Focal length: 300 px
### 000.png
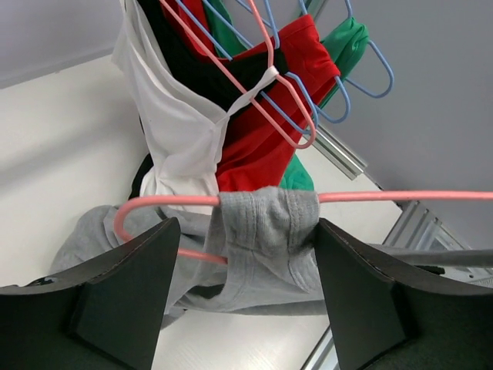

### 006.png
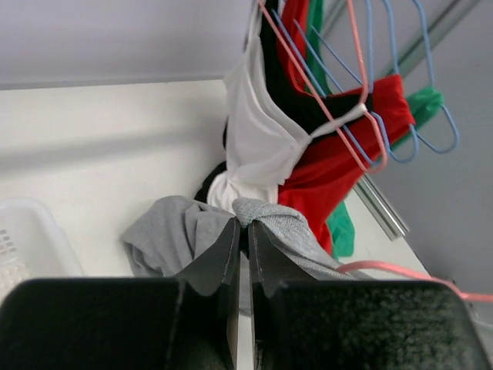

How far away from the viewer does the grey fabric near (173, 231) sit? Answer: 45.5cm or so.
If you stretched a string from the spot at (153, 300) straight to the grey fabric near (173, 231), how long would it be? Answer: It's about 43.8cm.
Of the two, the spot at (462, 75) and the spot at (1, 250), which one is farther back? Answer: The spot at (462, 75), I'd say.
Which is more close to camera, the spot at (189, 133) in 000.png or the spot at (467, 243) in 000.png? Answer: The spot at (189, 133) in 000.png is nearer.
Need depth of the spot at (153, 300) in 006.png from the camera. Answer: It's about 3.3cm away.
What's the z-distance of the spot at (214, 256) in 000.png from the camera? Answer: That's 15.9cm.
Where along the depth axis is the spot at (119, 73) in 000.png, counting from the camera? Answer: 65.2cm, roughly.
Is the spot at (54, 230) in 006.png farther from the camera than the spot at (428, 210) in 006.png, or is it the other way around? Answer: the spot at (428, 210) in 006.png
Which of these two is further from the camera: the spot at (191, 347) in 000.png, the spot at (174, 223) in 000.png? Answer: The spot at (191, 347) in 000.png is more distant.
